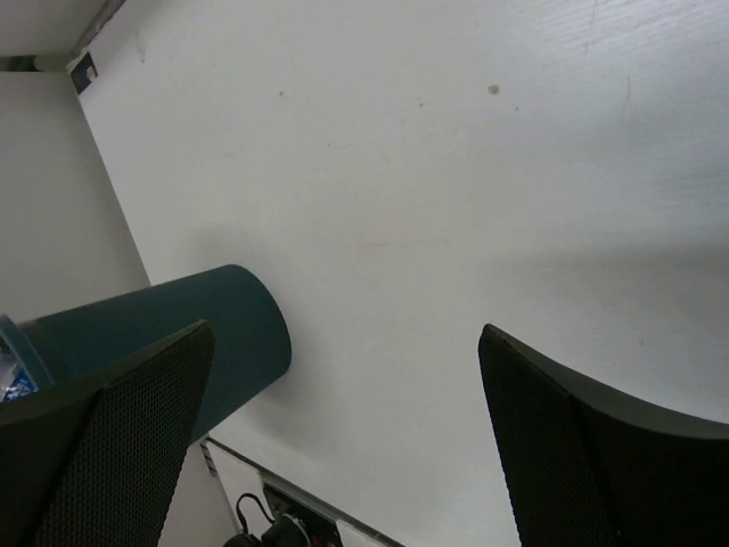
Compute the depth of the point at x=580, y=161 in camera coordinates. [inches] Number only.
10.2
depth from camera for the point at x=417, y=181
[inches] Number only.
13.4
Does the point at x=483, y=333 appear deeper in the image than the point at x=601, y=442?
Yep.
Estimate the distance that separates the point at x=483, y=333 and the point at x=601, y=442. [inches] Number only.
2.8
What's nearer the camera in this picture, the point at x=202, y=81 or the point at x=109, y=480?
point at x=109, y=480
